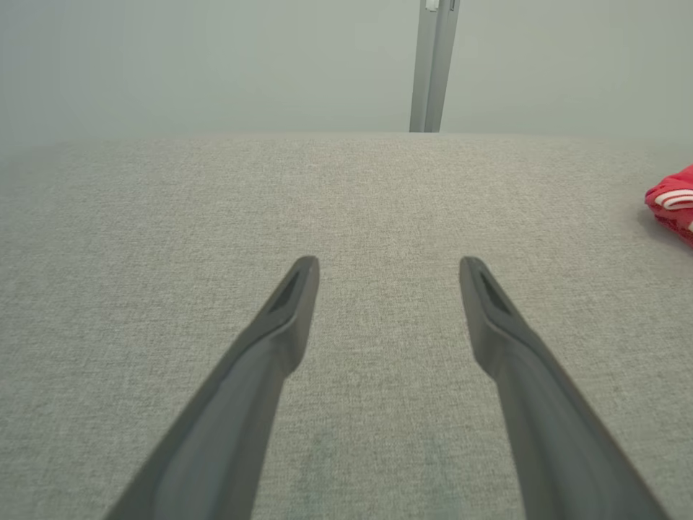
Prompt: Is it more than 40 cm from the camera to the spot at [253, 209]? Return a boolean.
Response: False

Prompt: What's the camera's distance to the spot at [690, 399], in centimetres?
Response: 15.3 cm.

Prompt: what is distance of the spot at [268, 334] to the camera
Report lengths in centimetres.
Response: 8.3 cm.

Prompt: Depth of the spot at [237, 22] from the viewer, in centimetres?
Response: 55.3 cm.

